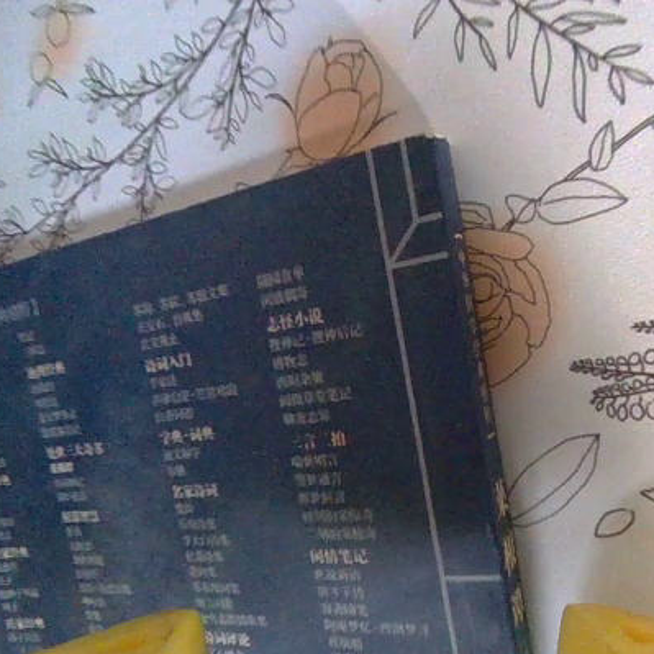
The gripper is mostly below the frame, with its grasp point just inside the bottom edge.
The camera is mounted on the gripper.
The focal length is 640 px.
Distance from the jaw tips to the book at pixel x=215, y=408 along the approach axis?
3.3 centimeters.
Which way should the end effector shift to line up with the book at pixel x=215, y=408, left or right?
Left.
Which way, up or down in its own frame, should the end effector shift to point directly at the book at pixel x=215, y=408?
Up.
